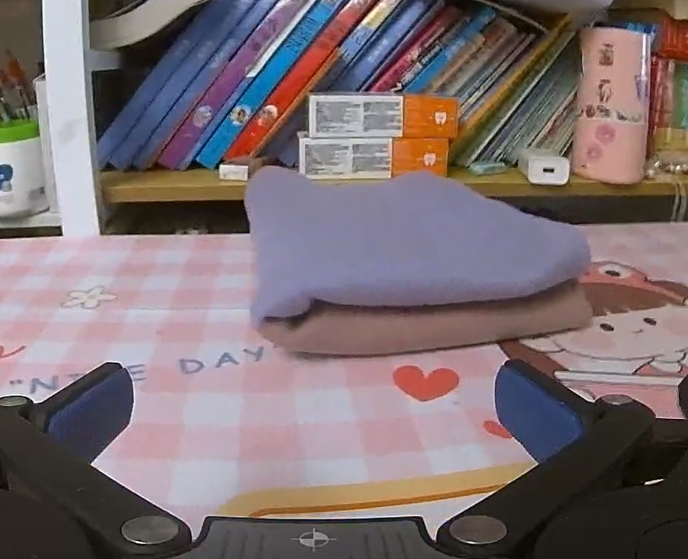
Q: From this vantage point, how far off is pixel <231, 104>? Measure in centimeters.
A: 53.8
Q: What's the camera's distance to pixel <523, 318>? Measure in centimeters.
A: 31.1
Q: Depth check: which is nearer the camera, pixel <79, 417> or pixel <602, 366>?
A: pixel <79, 417>
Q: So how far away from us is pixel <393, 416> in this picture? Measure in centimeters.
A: 25.5
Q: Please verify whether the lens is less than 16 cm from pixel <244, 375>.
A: No.
